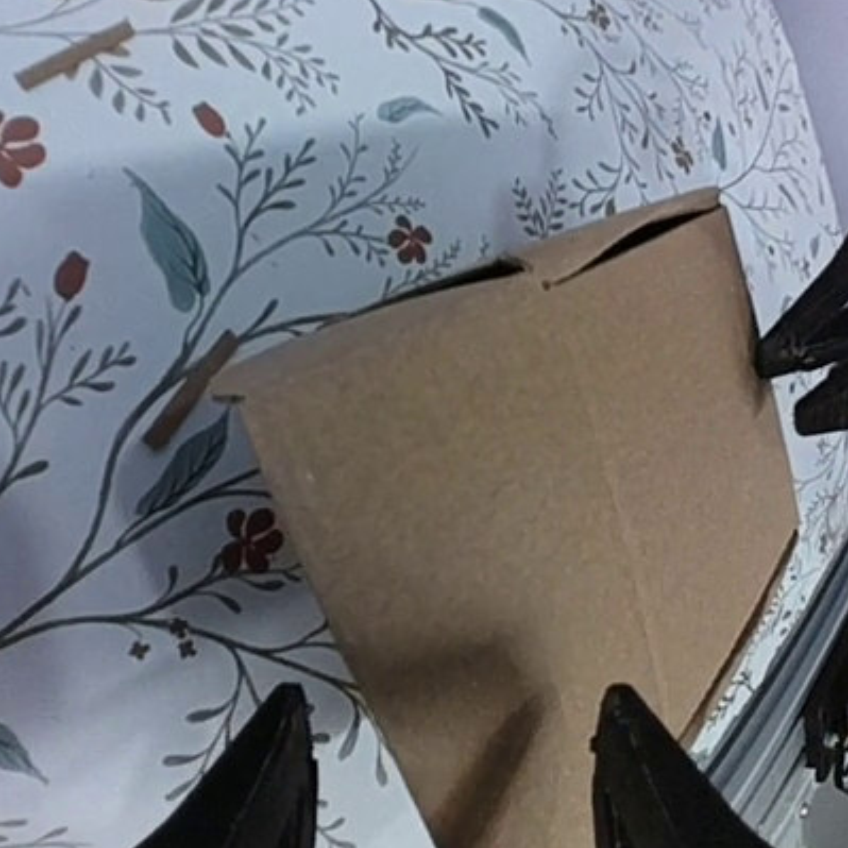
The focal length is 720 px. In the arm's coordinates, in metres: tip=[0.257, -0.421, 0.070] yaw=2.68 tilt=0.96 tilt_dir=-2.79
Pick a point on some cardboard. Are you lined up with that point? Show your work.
Cardboard: pixel (528, 470)
Spot straight below the gripper: (455, 723)
Gap right in the image ≈ 0.011 m
Gap up in the image ≈ 0.037 m
Image right, in the arm's axes = (cos(yaw), sin(yaw)) = (cos(2.68), sin(2.68)) = (-0.895, 0.445)
Image up, in the arm's axes = (-sin(yaw), cos(yaw)) = (-0.445, -0.895)
Move = gap right × image right + gap up × image up = 0.011 × (-0.895, 0.445) + 0.037 × (-0.445, -0.895) = (-0.026, -0.028) m
New position = tip + move = (0.257, -0.421) + (-0.026, -0.028) = (0.231, -0.449) m
Distance to move = √((-0.026)² + (-0.028)²) = 0.038 m
Lined up (within 0.02 m)? 0.038 ≥ 0.02, so no
